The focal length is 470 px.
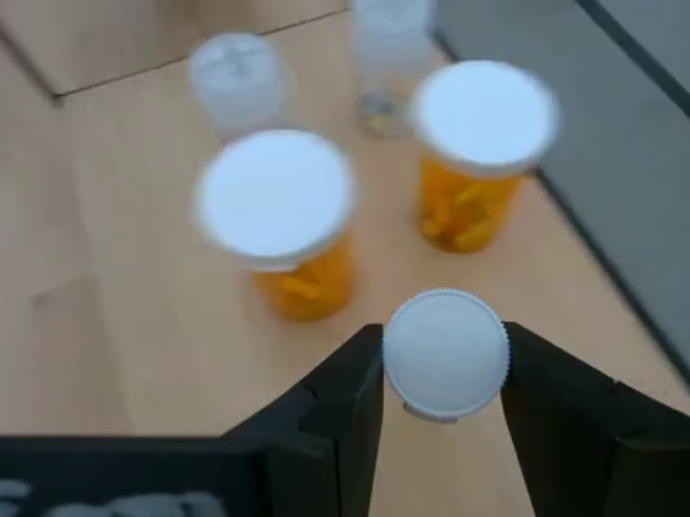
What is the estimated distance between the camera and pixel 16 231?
27.4 centimetres

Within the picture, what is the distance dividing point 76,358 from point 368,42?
20.1 cm

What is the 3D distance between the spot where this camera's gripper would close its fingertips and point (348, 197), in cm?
4.9

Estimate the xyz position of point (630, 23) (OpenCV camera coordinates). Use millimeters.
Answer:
(983, -812, 1495)

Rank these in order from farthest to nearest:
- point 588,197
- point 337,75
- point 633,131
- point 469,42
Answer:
1. point 469,42
2. point 633,131
3. point 588,197
4. point 337,75

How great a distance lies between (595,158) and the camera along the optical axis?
49.34 inches

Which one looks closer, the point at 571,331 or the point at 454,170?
the point at 454,170

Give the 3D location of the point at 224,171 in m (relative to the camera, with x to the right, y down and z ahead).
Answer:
(-0.035, -0.026, 0.142)

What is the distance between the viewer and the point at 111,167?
0.232 meters

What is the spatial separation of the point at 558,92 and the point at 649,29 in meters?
0.478

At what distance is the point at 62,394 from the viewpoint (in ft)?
0.757

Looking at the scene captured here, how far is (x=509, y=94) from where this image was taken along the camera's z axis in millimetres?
146

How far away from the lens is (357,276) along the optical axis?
0.640 feet

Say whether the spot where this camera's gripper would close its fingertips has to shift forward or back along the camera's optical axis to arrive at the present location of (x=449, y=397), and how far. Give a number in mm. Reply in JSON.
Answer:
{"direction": "back", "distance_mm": 17}

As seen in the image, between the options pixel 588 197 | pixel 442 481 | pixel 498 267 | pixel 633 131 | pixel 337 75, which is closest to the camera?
pixel 442 481

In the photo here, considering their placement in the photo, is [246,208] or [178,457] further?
[246,208]

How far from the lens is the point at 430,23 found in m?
0.183

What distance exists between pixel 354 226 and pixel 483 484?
11.4 centimetres

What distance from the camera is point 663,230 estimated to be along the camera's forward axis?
1.138m

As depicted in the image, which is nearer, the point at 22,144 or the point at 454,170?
the point at 454,170

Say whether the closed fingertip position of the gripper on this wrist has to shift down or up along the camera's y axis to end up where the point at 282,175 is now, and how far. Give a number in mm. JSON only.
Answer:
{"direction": "up", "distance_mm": 43}

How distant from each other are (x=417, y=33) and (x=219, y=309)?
0.443ft

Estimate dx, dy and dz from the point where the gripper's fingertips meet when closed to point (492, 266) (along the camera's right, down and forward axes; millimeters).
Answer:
(41, -16, 84)

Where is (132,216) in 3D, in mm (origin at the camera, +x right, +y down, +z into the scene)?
(-94, -19, 218)

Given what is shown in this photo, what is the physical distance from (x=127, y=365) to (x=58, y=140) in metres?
0.185

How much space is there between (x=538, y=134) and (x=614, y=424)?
10.4cm

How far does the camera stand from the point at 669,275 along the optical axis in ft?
3.548
